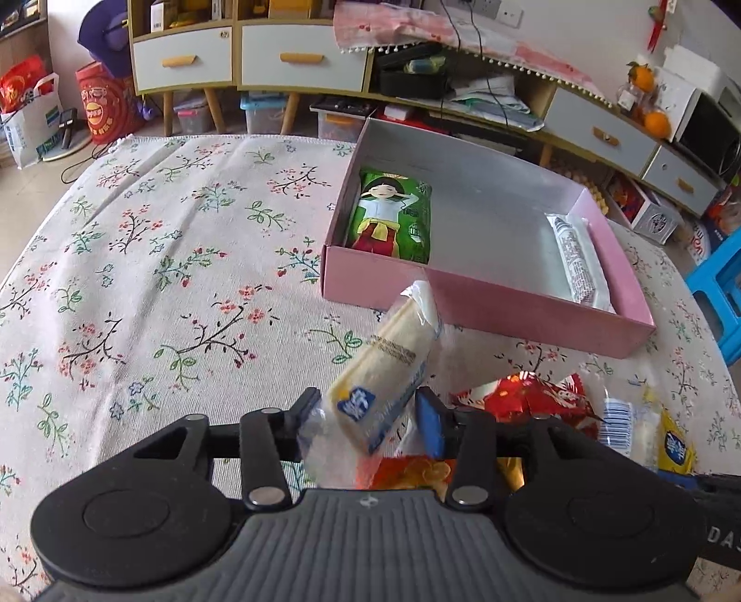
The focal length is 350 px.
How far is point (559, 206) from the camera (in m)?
0.337
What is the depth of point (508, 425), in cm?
9.2
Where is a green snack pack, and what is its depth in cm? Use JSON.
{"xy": [389, 222], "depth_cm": 19.9}
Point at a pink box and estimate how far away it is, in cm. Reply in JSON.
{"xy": [515, 295], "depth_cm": 19.0}
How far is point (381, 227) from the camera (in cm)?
19.6
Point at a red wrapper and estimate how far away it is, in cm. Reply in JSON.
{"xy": [521, 396], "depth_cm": 13.6}
